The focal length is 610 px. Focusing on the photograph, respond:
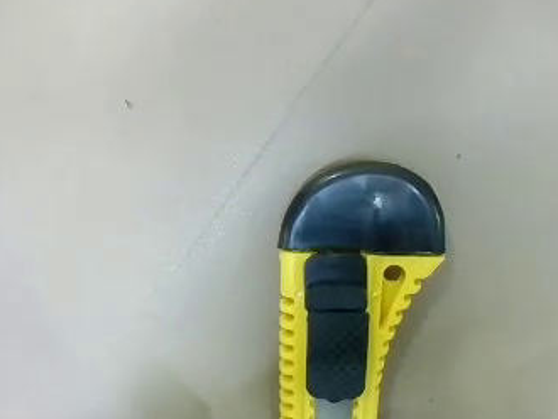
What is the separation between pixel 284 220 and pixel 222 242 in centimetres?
1.8

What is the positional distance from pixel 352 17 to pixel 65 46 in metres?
0.068

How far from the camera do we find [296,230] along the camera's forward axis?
0.444ft

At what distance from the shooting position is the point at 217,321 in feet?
0.493

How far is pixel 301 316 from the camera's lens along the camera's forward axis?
0.139 metres

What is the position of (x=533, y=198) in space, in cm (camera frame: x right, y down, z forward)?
(6.2, -0.4, 13.9)

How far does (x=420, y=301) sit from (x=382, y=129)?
0.142 ft

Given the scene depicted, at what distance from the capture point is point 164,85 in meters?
0.139

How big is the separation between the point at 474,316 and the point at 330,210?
48 millimetres

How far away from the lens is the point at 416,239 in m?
0.134

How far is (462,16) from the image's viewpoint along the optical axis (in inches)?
5.19

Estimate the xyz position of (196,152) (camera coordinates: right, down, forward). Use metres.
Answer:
(-0.019, -0.013, 0.142)

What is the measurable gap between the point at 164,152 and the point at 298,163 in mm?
32

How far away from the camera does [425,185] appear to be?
0.438ft

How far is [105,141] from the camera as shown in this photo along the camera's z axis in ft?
0.469

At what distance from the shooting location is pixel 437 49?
0.439 ft

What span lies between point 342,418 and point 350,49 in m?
0.089

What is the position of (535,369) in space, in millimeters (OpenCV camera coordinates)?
(68, 41, 147)
